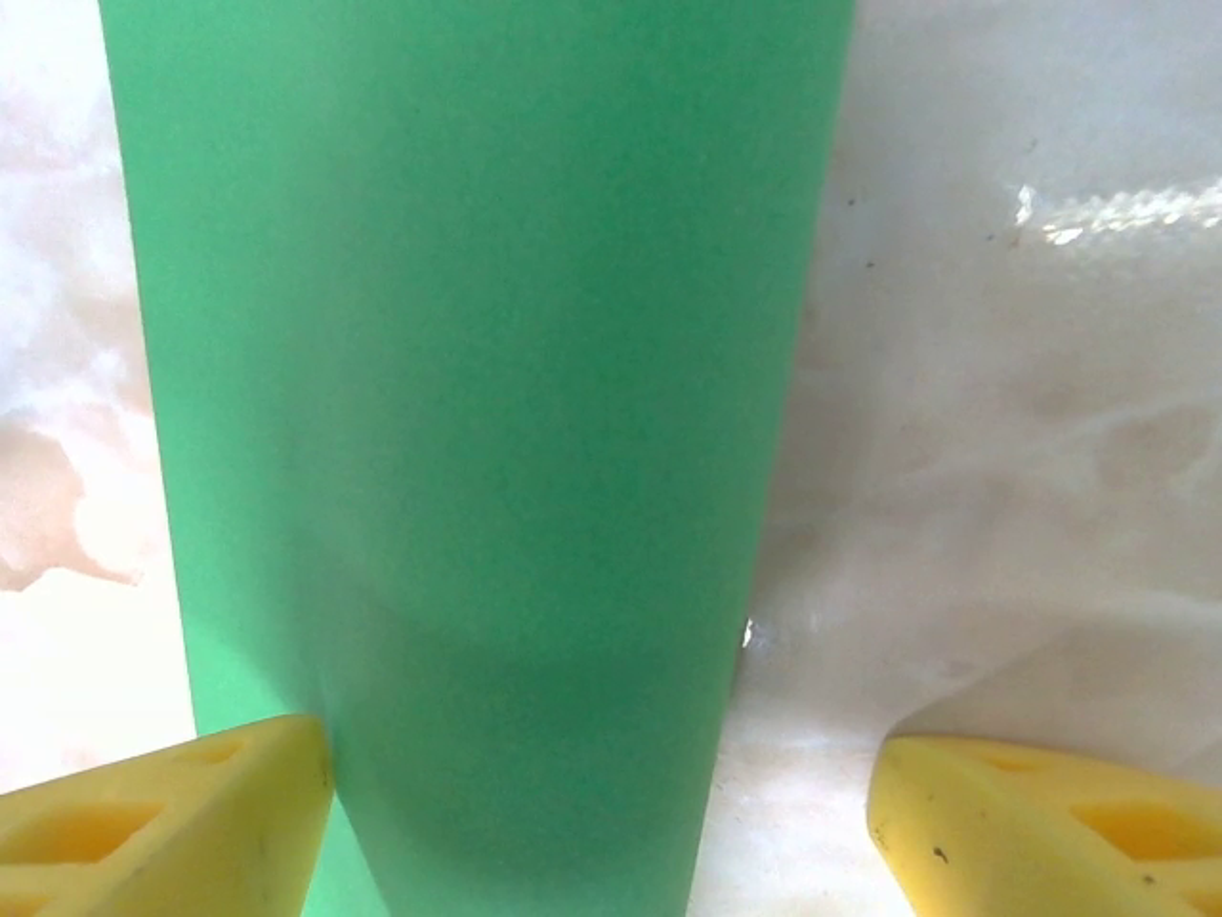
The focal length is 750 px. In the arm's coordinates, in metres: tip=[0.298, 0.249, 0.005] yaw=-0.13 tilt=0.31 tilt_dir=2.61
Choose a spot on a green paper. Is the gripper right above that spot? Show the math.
Green paper: at (472, 256)
Where the gripper would land: (616, 750)
Error right in the picture ≈ -0.011 m
Error up in the picture ≈ 0.060 m
Picture right, in the arm's axes = (cos(yaw), sin(yaw)) = (cos(-0.13), sin(-0.13)) = (0.992, -0.130)
Picture up, in the arm's axes = (-sin(yaw), cos(yaw)) = (0.130, 0.992)
Move = error right × picture right + error up × picture up = -0.011 × (0.992, -0.130) + 0.060 × (0.130, 0.992) = (-0.003, 0.061) m
Goal = tip + move = (0.298, 0.249) + (-0.003, 0.061) = (0.295, 0.310) m
Distance to move = √((-0.003)² + 0.061²) = 0.061 m
Lined up (within 0.02 m)? 0.061 ≥ 0.02, so no
